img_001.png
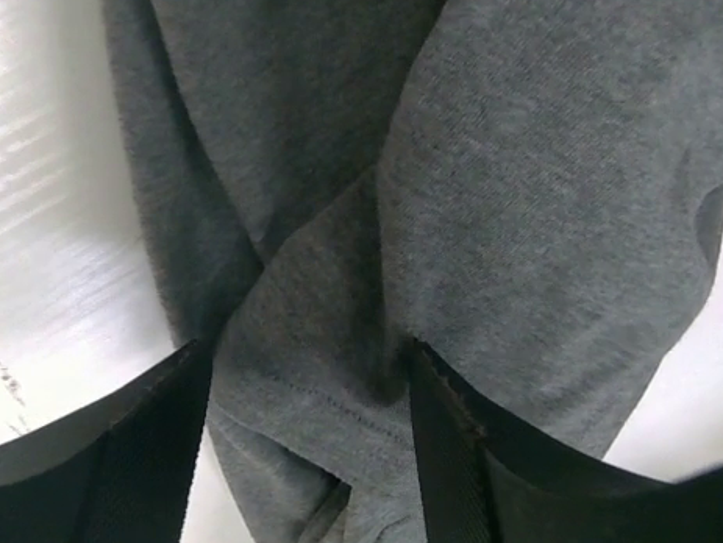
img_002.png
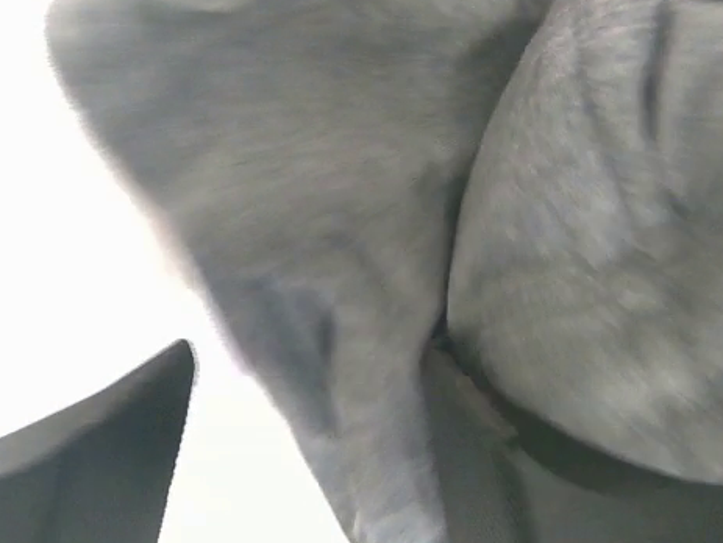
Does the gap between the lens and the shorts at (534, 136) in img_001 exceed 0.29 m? Nope.
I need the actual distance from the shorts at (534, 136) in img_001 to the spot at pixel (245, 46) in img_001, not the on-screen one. 0.066 m.
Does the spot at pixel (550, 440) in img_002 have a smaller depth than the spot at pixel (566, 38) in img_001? Yep.
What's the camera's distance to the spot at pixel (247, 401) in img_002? 0.183 m.
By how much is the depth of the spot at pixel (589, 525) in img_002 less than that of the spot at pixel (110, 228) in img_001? 0.092 m.
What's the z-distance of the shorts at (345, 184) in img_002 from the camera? 0.135 m.
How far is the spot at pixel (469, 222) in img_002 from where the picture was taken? 0.132 m.
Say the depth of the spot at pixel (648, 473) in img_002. 0.078 m.
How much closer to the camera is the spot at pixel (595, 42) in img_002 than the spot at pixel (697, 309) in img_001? 0.080 m.
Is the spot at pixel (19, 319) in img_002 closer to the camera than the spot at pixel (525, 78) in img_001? Nope.
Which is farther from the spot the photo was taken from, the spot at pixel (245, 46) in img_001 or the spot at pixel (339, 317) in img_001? The spot at pixel (339, 317) in img_001.
